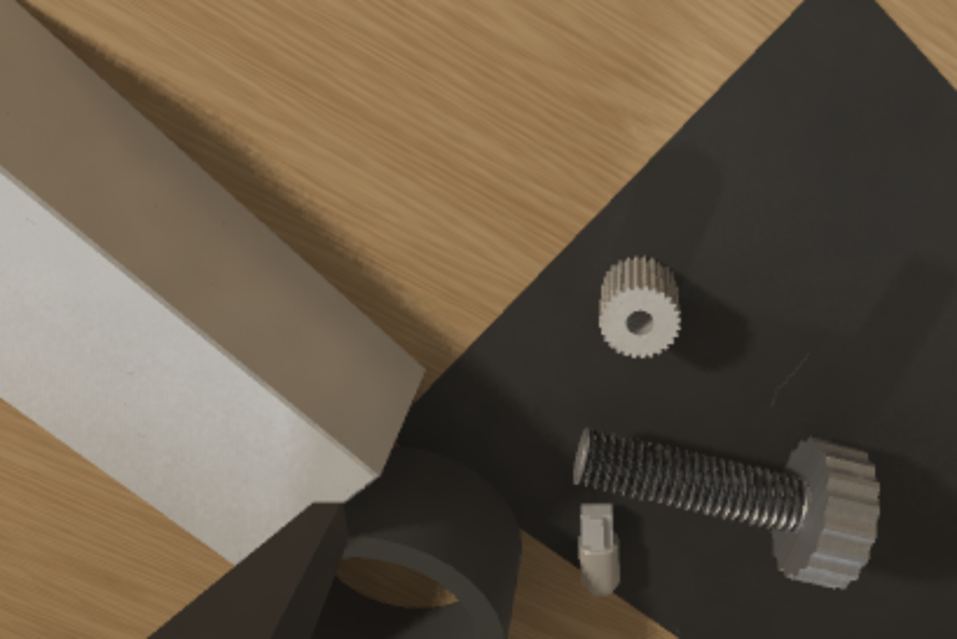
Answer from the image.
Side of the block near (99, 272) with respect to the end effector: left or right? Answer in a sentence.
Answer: Measured against the claw, the block near (99, 272) lies left.
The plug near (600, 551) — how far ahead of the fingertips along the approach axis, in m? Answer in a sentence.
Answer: The gripper's remaining advance to be level with the plug near (600, 551) is 0.152 metres.
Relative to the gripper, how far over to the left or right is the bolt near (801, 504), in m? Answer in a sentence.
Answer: Compared with the fingertips, the bolt near (801, 504) sits off to the side by 0.061 metres right.
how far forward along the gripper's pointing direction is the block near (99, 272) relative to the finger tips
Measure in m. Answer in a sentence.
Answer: Moving straight along its axis, the tool tip reaches the level of the block near (99, 272) after 0.100 metres.
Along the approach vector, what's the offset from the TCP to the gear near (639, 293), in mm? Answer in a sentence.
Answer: Along the tool axis, the gear near (639, 293) sits beyond the tool tip by 133 millimetres.
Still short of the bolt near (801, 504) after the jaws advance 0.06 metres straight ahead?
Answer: Yep
